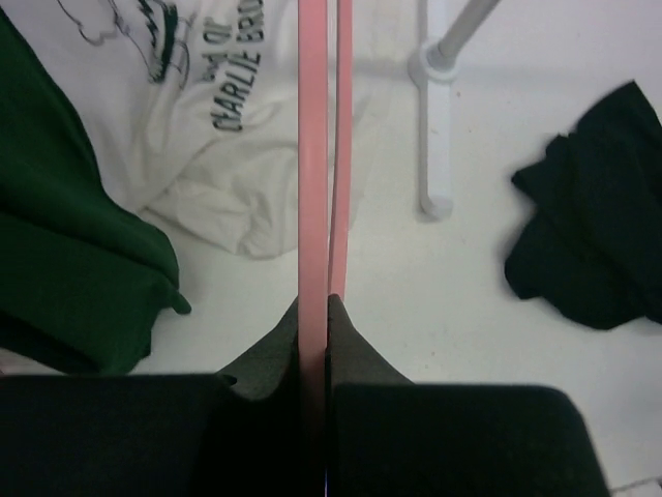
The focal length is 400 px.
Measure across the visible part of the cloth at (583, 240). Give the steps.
True span ≈ 27.4 cm
Edges: (583, 116), (583, 324)
Span in pixels = 324 − 116 = 208 px
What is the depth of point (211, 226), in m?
0.401
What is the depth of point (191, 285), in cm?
39.7
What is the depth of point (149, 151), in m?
0.376
